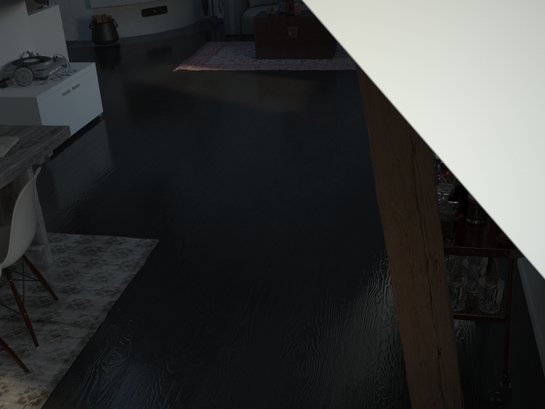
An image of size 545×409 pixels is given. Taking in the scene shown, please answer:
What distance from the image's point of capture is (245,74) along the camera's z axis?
292 inches

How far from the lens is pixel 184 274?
369 cm

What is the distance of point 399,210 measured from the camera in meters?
1.77

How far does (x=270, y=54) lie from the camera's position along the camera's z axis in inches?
313

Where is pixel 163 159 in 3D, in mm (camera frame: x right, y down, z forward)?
(-855, -350, 5251)

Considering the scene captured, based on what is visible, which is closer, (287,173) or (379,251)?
(379,251)

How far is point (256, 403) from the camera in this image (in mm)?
2754

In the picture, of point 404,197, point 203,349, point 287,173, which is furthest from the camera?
point 287,173

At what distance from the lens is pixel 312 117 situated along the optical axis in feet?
19.6

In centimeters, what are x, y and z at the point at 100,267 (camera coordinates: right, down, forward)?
(-97, 36, 379)

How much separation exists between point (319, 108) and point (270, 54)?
203cm

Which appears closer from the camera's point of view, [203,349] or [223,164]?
[203,349]

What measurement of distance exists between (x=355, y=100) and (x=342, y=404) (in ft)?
13.4

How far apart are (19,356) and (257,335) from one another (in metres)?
1.11

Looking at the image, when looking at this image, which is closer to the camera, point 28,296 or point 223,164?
point 28,296

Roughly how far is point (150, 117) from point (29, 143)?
9.35 feet

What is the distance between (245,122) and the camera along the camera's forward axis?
5.96 m

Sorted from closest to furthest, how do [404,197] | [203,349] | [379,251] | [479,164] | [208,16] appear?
[479,164]
[404,197]
[203,349]
[379,251]
[208,16]

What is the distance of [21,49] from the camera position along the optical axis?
6.04 metres

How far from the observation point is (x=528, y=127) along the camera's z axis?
0.80 m

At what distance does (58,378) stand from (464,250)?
71.5 inches

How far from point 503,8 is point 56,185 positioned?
4540 mm

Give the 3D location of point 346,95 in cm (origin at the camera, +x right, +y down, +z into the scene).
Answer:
(71, -106, 654)
